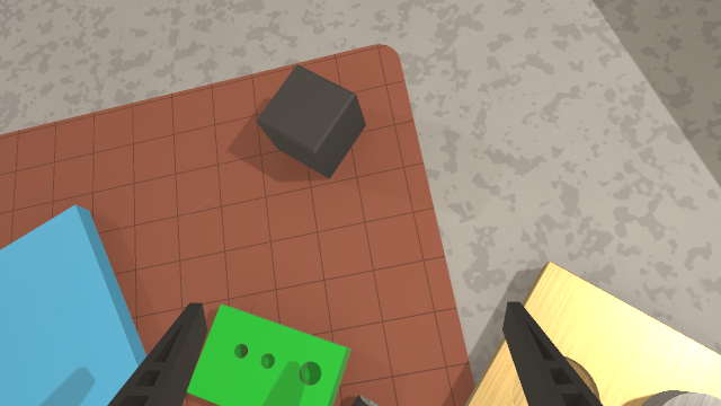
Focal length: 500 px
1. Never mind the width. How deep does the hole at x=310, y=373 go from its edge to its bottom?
Approximately 1.1 centimeters.
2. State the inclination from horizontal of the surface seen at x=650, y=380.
Approximately 0 degrees.
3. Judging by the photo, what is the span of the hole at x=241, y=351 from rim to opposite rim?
Approximately 0.8 centimeters.
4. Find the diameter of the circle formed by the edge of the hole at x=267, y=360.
Approximately 0.8 centimeters.
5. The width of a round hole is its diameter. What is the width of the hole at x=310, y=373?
Approximately 1.2 centimeters.
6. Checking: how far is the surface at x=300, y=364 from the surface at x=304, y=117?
Approximately 13.0 centimeters.
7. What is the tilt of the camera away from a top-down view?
Approximately 20 degrees.
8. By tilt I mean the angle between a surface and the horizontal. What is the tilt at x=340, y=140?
Approximately 90 degrees.
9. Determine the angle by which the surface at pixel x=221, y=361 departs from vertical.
Approximately 90 degrees.
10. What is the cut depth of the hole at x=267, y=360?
Approximately 0.7 centimeters.
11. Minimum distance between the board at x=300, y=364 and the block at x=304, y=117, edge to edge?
Approximately 8.9 centimeters.
